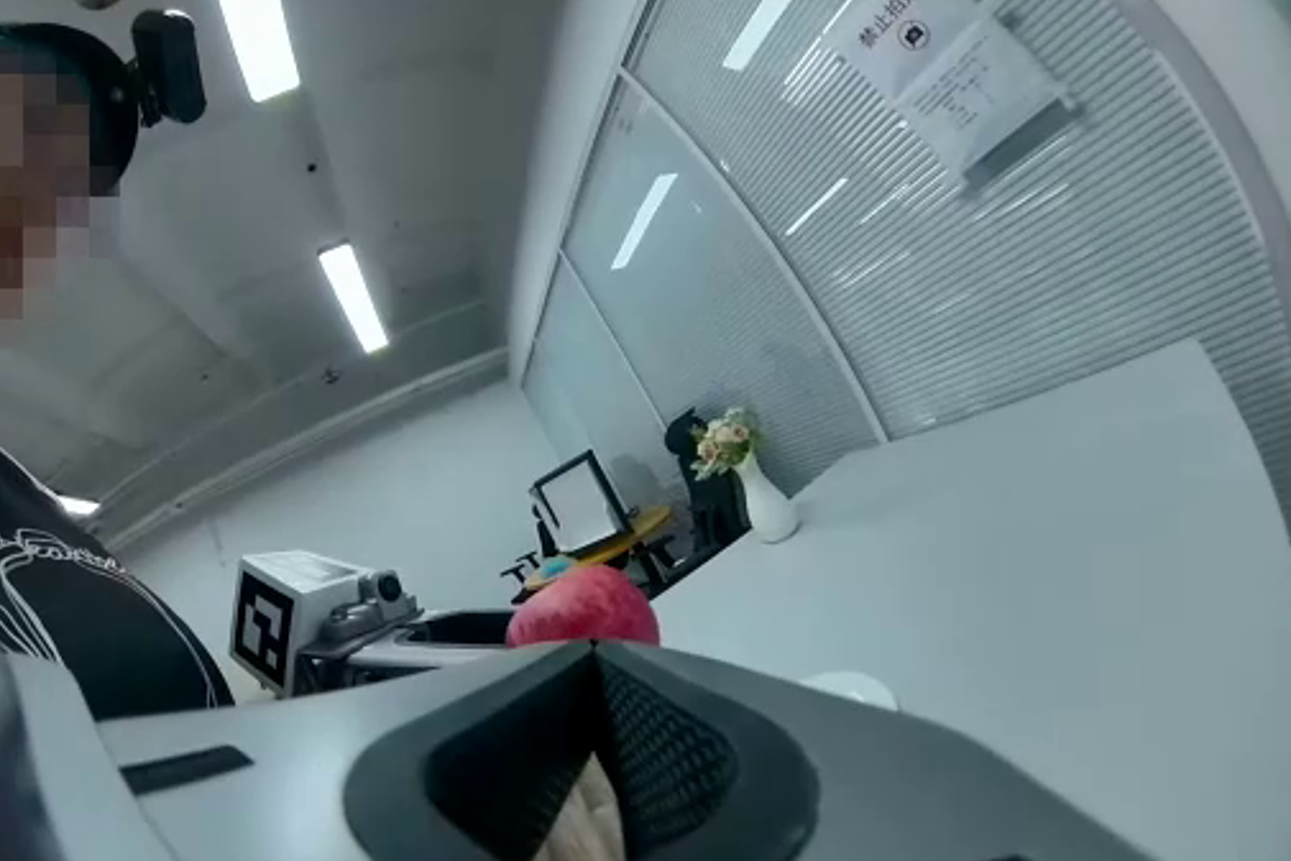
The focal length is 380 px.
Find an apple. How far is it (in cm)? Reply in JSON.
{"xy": [579, 611], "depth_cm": 16.4}
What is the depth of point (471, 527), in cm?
394.2
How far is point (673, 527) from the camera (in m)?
2.39
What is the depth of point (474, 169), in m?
2.61
